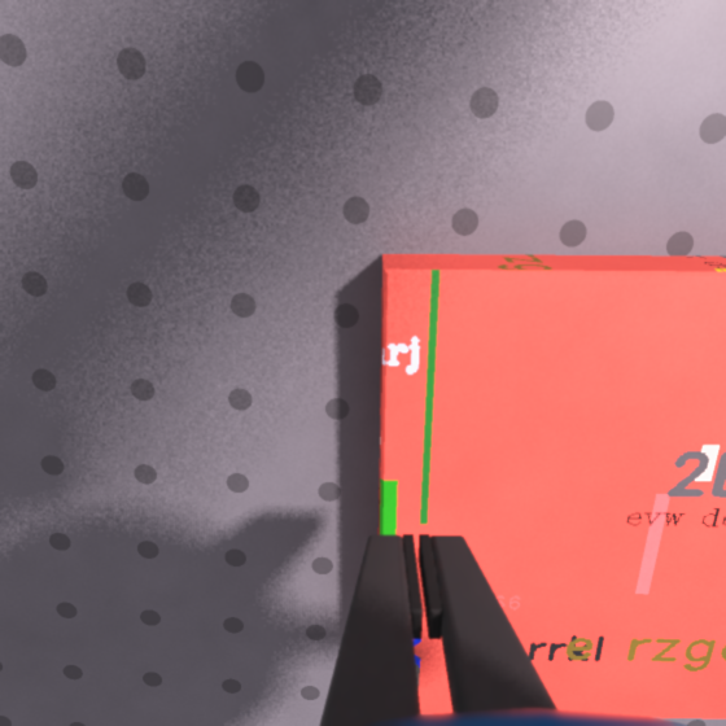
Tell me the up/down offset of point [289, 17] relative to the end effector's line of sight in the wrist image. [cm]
9.9 cm up.

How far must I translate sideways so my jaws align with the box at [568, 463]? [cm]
3.9 cm to the right.

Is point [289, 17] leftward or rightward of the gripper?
Left.

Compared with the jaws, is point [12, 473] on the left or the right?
Left.

